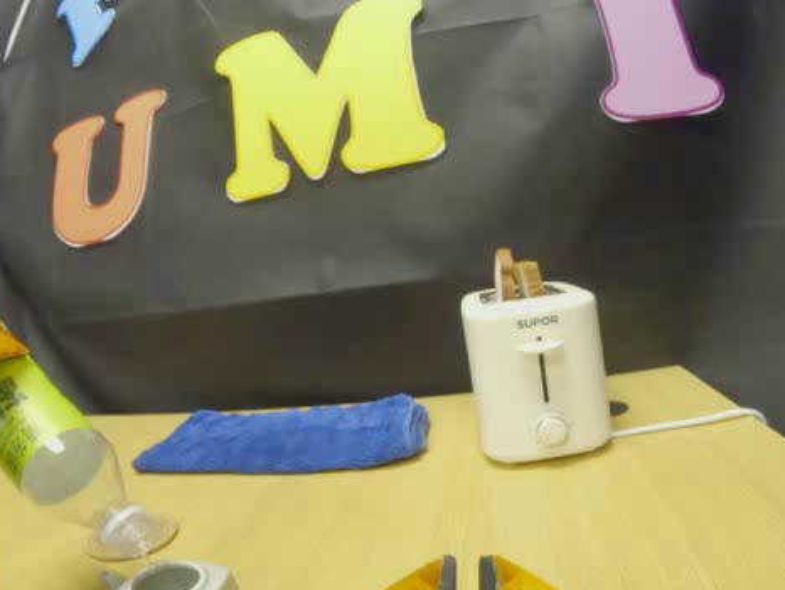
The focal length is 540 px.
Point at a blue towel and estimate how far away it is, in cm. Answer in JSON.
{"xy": [369, 434], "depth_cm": 56.8}
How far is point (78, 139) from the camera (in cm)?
80.1
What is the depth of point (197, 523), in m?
0.396
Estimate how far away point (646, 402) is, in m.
0.596
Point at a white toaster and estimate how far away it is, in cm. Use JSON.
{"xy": [533, 341], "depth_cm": 46.0}
